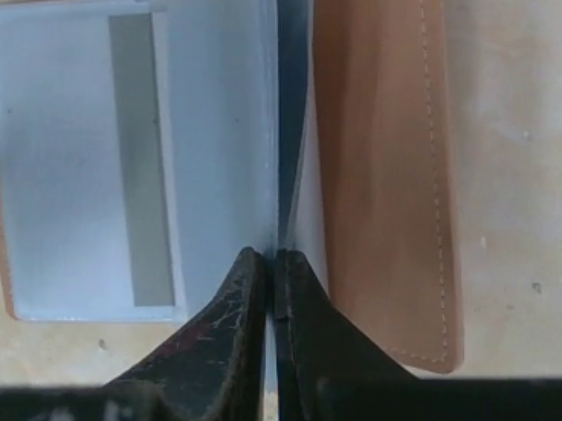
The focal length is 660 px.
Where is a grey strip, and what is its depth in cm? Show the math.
Position in the image: (141, 159)
Endpoints: (129, 16), (152, 305)
Span in pixels = √((152 - 129)² + (305 - 16)²) = 290 px
Actual span ≈ 8.7 cm
Distance = focal length · actual span / span in pixels = 660 · 8.7 / 290 = 19.8 cm
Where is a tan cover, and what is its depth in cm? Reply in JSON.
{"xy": [381, 136], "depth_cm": 16.7}
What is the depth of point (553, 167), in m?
0.171
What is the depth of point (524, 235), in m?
0.175
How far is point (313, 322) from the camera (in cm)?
9.9
